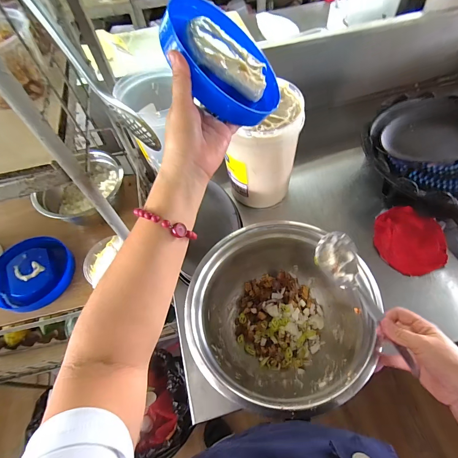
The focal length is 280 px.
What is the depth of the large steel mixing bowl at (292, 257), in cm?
47.9
